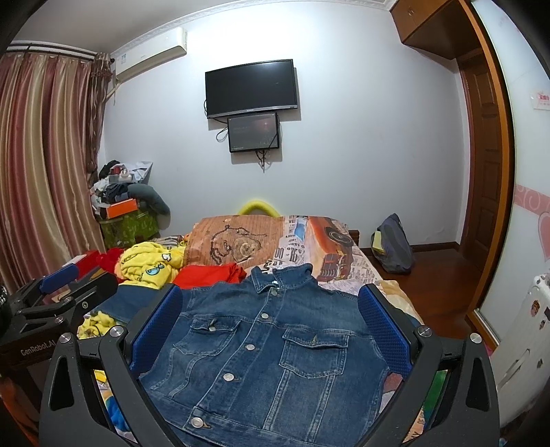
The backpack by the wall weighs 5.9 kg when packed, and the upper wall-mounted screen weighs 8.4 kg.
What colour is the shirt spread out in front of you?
Blue

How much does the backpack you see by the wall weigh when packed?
5.9 kg

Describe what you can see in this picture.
Your gripper is open over a shirt laid out on a bed in a bedroom, with piles of cloth around it, a screen on the far wall, curtains on the left and a backpack and wooden door on the right.

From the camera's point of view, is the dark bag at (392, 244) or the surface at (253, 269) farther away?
The dark bag at (392, 244).

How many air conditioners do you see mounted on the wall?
One

